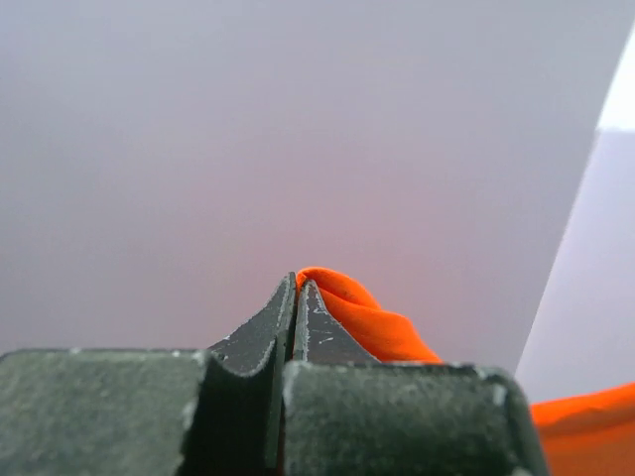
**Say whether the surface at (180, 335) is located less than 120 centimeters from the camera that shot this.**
Yes.

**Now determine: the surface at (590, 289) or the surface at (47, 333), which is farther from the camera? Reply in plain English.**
It's the surface at (590, 289).

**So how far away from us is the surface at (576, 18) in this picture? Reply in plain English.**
I'd say 74 centimeters.

